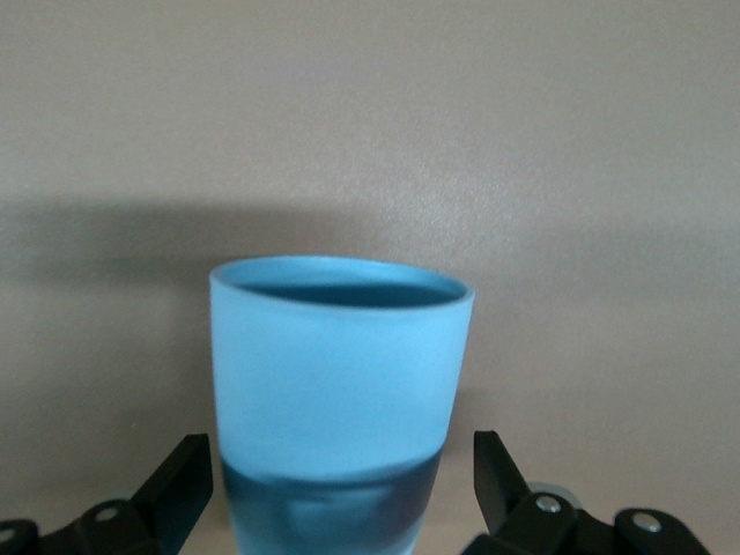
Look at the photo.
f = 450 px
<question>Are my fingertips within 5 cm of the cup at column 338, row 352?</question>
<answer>No</answer>
